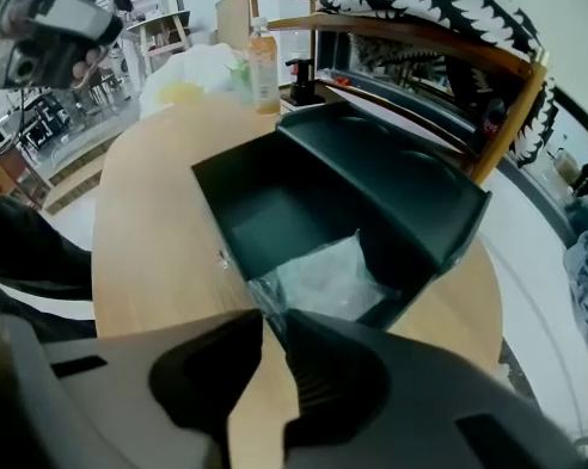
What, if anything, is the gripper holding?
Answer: The gripper doesn't appear to be holding anything.
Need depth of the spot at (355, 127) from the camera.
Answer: Close to 0.225 metres.
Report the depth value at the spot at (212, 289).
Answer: I'd say 0.179 metres.
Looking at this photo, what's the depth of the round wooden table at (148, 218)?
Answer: That's 0.223 metres.
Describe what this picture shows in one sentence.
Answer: A gripper with dark jaws reaches toward an open dark green box with a clear plastic bag in it, on a light wooden table with bottles and a chair draped in black and white patterned cloth behind.
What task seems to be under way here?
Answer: Packing or unpacking a box
